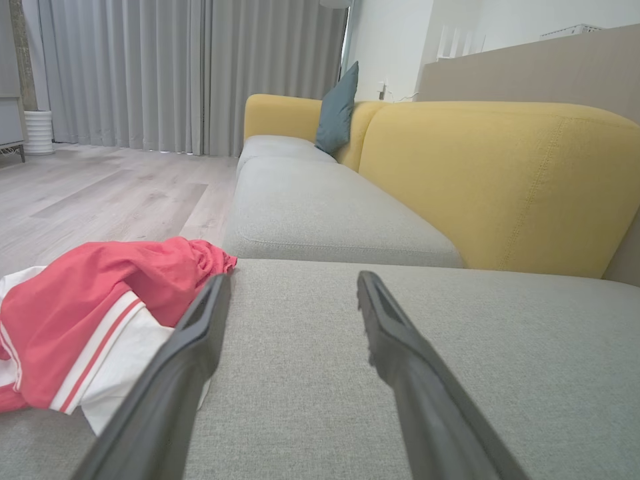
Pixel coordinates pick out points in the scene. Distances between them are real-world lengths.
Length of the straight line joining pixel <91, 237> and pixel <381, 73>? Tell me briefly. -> Somewhere around 216 cm.
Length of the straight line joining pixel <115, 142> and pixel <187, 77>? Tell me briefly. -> Somewhere around 106 cm.
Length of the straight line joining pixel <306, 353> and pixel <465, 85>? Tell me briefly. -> Somewhere around 153 cm.
